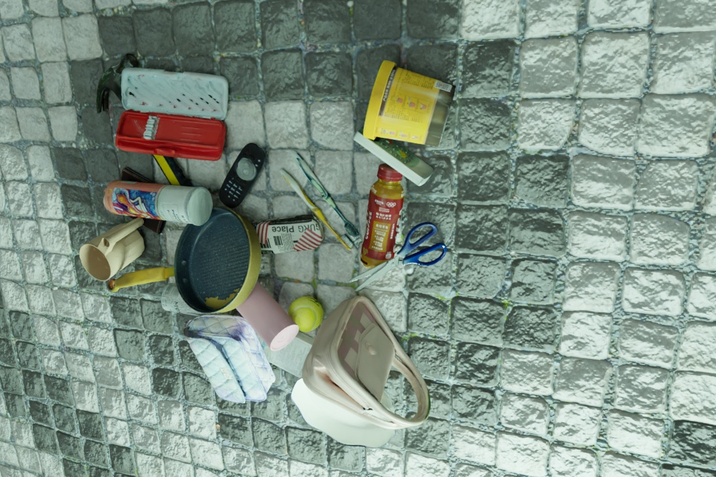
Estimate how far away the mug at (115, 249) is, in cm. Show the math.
Opposite edges: (79, 259), (143, 221)
Real span ≈ 14.9 cm
Apparent span = √((143 - 79)² + (259 - 221)²) = 74 px
Focal length ≈ 630 px
Distance from the camera = focal length · real span / apparent span = 630 · 14.9 / 74 = 126.9 cm
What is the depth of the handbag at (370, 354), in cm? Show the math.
Opposite edges: (341, 302), (420, 424)
Real span ≈ 25.1 cm
Apparent span = √((420 - 341)² + (424 - 302)²) = 145 px
Distance from the camera = focal length · real span / apparent span = 630 · 25.1 / 145 = 109.1 cm
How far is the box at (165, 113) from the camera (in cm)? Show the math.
Opposite edges: (121, 113), (227, 113)
Real span ≈ 19.1 cm
Apparent span = 227 - 121 = 106 px
Distance from the camera = focal length · real span / apparent span = 630 · 19.1 / 106 = 113.5 cm
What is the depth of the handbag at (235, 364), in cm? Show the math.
Opposite edges: (208, 314), (257, 401)
Real span ≈ 19.5 cm
Apparent span = √((257 - 208)² + (401 - 314)²) = 100 px
Distance from the camera = focal length · real span / apparent span = 630 · 19.5 / 100 = 122.8 cm
